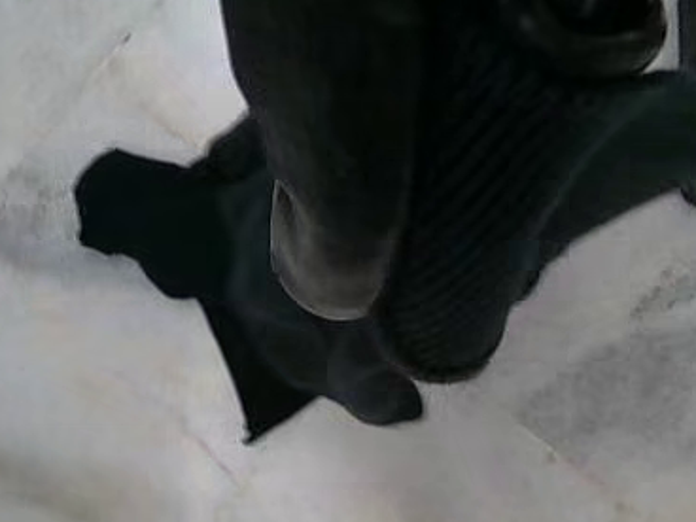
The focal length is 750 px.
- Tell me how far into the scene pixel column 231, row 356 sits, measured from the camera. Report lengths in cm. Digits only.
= 63.5
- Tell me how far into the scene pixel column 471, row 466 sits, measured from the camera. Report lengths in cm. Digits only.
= 62.7
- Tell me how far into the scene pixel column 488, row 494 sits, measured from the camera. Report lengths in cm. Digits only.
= 62.5
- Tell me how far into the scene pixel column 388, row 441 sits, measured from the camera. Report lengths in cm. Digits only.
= 62.9
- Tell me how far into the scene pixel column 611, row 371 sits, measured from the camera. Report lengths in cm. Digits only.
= 62.5
